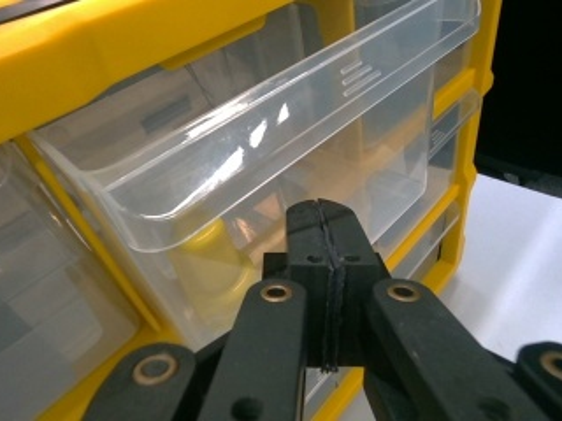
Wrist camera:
**Question:** How much farther into the scene does the point at (62,367) lie than the point at (346,228)? In mm, please. No need to be exact. Format: JSON
**Answer:** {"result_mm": 21}

**Question:** Which is farther out, the point at (318,39) or the point at (448,141)? Format: JSON
**Answer:** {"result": "point at (448,141)"}

**Question:** What depth would a depth sensor at the camera report for the point at (561,151)? In mm, please. No need to be exact. Format: JSON
**Answer:** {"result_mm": 1175}

**Question:** how far away is the point at (346,228) from the point at (197,49)
In mm, please. No need to be exact. Format: JSON
**Answer:** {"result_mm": 64}

**Question:** What distance separates the point at (57,76) from the camera? In mm, please. No need to be exact. Format: JSON
**Answer:** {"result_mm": 77}

**Question:** I'm wondering how far the point at (318,39) is from the point at (561,151). In mm, please. No need to be exact. Format: JSON
**Answer:** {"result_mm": 1333}

**Question:** Check whether the distance from the camera to the point at (197,49) is below 200mm. Format: JSON
**Answer:** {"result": true}

